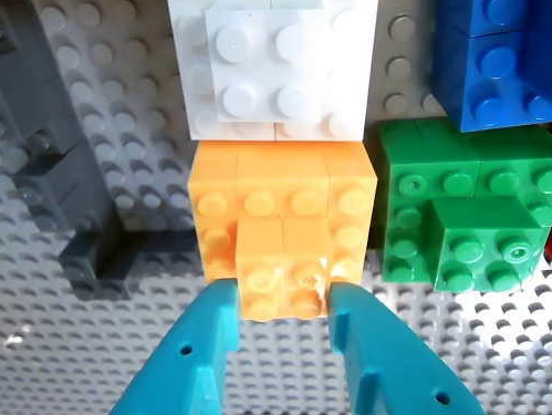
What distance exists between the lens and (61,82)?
0.085 metres

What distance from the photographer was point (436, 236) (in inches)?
2.85

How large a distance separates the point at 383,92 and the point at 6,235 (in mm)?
113

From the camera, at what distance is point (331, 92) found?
0.061 m

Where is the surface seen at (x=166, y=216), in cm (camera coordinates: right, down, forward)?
(-3.0, 0.2, 10.6)

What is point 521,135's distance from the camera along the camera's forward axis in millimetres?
75

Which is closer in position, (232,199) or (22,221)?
(232,199)

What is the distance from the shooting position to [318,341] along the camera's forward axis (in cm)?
13.4

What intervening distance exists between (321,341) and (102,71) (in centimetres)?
10.5

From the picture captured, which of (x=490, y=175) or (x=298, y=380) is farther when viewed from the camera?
(x=298, y=380)

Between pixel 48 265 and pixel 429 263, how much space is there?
0.363ft

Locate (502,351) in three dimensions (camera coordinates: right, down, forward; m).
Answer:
(0.073, 0.046, 0.130)

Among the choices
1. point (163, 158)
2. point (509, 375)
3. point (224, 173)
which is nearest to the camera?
point (224, 173)

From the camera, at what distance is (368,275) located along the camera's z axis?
0.377 ft

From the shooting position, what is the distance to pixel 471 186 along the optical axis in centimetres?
7.2

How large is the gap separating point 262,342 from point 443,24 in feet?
0.359

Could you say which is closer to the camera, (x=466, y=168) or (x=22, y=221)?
(x=466, y=168)

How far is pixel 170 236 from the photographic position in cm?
10.7

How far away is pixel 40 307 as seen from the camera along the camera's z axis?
0.438ft

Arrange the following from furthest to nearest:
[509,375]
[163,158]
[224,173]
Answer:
[509,375] > [163,158] > [224,173]

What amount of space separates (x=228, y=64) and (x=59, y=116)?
53 millimetres

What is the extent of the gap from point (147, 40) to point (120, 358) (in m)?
0.119

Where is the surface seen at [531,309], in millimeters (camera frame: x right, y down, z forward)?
(75, 30, 118)
